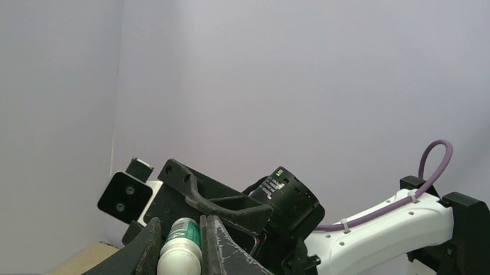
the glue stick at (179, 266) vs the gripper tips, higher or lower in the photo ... lower
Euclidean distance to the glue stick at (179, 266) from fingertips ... 3.9 centimetres
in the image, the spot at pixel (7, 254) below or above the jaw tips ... below
